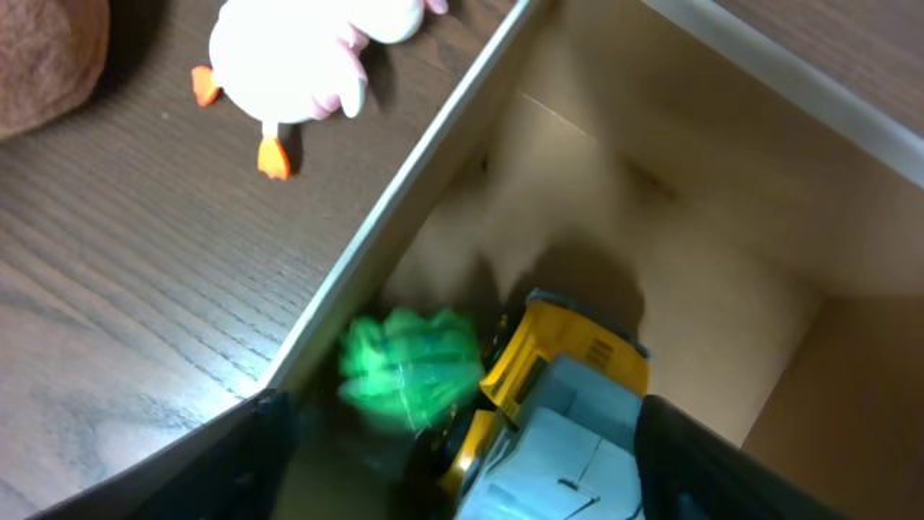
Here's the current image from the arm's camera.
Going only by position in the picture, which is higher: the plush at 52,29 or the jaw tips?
the plush at 52,29

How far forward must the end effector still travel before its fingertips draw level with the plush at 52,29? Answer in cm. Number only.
11

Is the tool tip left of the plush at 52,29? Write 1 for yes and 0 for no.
0

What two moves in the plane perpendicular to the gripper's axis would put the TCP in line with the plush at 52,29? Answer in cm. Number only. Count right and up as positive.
(-15, 8)

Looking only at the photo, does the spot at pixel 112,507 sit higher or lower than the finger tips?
lower

